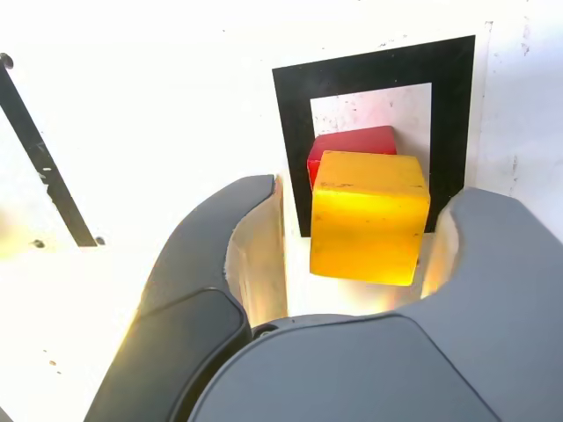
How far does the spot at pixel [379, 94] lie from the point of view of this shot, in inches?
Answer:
7.0 inches
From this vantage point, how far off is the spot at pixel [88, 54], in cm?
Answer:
20.0 centimeters
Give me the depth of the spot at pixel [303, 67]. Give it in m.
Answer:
0.179 meters
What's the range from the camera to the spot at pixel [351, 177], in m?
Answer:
0.128 meters
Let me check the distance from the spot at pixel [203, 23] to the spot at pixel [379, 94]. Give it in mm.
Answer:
99 millimeters
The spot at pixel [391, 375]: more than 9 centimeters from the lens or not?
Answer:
nope
